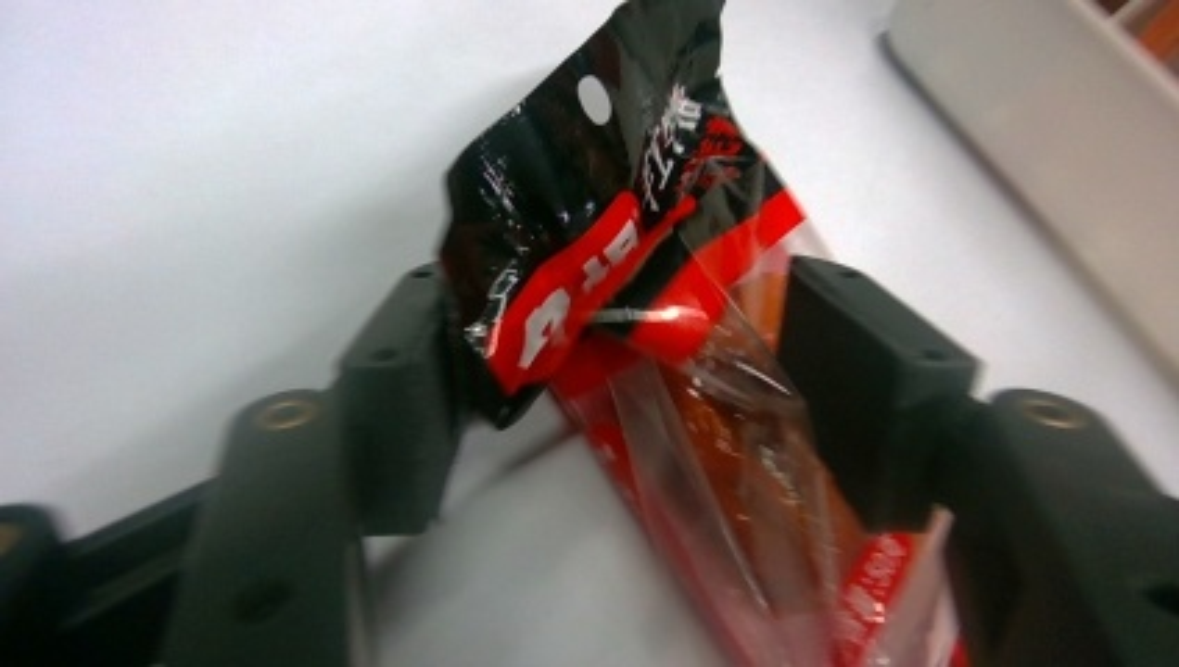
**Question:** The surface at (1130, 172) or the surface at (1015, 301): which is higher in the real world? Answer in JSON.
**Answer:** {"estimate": "surface at (1130, 172)"}

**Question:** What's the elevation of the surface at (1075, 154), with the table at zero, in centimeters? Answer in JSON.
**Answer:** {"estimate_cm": 2.7}

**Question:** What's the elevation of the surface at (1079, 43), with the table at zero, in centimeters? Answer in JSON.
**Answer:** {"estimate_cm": 4.6}

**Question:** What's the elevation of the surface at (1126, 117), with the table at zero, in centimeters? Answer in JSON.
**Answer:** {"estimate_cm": 4.2}

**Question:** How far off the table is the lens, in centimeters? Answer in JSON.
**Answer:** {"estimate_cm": 9.9}

